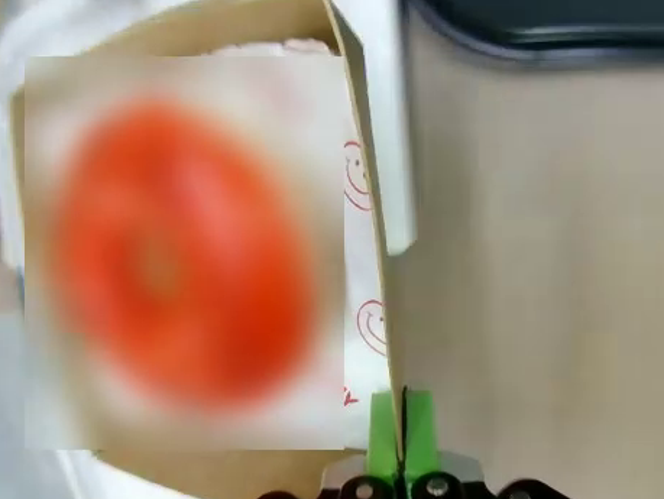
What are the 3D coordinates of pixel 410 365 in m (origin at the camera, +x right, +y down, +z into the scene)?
(0.040, 0.059, 0.261)

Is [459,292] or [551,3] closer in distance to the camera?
[551,3]

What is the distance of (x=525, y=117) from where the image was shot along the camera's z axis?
0.713ft

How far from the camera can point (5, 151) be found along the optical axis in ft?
1.11

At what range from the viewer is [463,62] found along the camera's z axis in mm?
223

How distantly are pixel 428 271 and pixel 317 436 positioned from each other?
0.349ft

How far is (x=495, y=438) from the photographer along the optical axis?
251 millimetres

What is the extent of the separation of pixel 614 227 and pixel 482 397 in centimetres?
10.7

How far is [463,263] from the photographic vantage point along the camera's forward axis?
241 millimetres

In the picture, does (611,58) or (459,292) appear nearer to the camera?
(611,58)

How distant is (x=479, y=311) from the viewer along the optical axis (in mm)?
242

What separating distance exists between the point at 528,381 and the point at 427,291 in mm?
68

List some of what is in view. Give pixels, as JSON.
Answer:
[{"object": "donut", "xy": [177, 248]}]

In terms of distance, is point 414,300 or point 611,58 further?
point 414,300

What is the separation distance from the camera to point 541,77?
21.1 cm

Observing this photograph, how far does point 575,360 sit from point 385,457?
0.507 ft

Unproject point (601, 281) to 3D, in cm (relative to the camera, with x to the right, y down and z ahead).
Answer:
(12.3, 1.3, 21.7)

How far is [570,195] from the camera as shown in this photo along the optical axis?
216 mm
